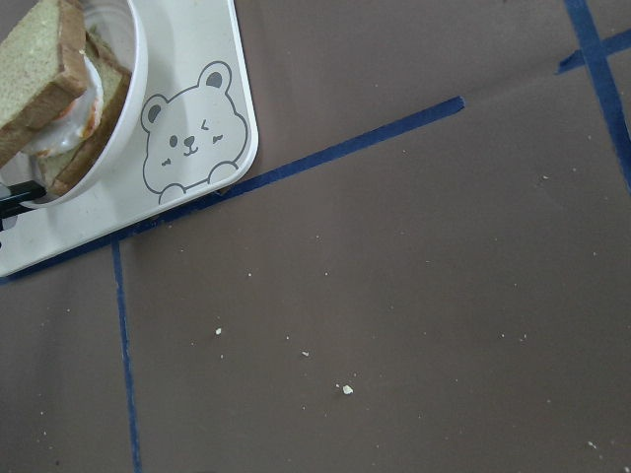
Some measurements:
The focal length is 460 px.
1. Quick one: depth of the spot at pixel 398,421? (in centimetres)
28.5cm
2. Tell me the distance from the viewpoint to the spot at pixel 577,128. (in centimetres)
25.2cm
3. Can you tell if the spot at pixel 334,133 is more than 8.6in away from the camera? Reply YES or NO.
YES
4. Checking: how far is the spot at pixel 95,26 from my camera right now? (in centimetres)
38.5cm
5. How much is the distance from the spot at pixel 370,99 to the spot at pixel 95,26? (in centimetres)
25.0cm
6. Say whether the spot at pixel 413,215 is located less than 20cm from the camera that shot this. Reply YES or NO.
NO
